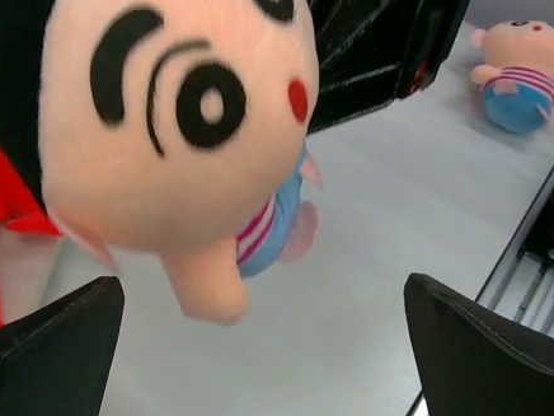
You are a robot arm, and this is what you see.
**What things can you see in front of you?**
Two plush dolls, a black object, something red, gripper fingers

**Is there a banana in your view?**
No

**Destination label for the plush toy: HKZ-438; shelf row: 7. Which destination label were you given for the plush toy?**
The destination label for the plush toy is HKZ-438.

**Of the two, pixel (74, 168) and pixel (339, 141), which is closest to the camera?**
pixel (74, 168)

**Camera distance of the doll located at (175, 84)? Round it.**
13 centimeters

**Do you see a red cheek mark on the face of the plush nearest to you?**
Yes, there is a red mark on its cheek.

